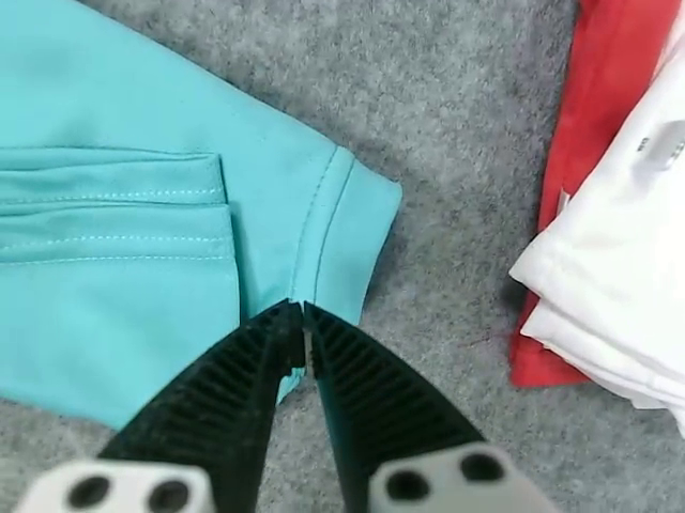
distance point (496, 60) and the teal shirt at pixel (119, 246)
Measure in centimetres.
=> 14.6 centimetres
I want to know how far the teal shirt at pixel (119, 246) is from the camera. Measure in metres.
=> 0.155 metres
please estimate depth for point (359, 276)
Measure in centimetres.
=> 15.9 centimetres
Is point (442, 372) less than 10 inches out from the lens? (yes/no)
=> Yes
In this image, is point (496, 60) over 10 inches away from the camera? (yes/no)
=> No
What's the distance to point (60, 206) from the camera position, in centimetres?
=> 15.3 centimetres
